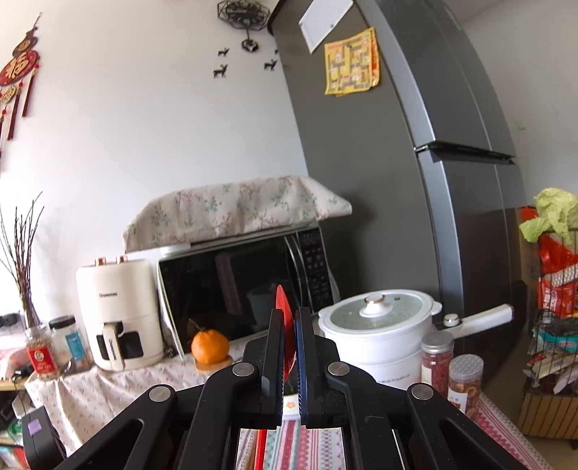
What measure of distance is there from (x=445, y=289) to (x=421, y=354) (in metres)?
0.281

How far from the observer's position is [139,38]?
32.81 inches

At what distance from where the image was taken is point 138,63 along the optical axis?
843 mm

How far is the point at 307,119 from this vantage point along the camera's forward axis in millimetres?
1031

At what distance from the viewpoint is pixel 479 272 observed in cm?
61.7

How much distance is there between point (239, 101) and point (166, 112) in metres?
0.320

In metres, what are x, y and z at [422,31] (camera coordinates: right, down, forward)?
(0.470, -0.750, 0.631)

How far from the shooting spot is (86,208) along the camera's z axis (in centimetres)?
76.0

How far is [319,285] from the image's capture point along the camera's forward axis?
76.2cm

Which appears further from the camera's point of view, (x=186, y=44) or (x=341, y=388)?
(x=186, y=44)

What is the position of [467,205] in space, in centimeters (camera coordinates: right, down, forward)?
(47.7, -10.1, 59.9)

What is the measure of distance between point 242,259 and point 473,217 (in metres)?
0.643

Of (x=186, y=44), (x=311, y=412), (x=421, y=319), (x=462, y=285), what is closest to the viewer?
(x=311, y=412)

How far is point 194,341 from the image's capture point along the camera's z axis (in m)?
0.514

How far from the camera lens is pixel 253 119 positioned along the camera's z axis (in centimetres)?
105.8

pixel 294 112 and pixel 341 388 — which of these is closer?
pixel 341 388

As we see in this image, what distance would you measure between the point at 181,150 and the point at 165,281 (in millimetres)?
581

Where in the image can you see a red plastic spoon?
[281,307]
